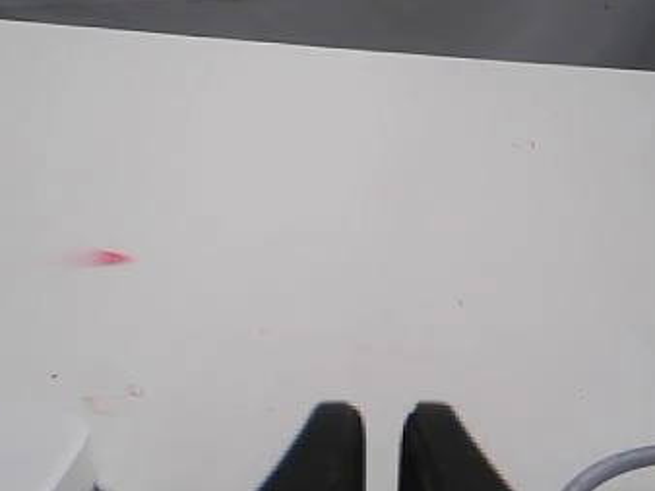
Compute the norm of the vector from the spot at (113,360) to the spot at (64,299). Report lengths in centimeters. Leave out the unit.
5.3
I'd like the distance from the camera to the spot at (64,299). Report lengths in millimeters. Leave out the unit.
448
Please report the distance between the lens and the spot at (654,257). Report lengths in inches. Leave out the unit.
18.8
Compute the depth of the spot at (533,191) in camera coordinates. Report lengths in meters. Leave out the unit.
0.533
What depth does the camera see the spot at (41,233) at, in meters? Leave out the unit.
0.496
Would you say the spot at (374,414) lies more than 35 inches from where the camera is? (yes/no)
no
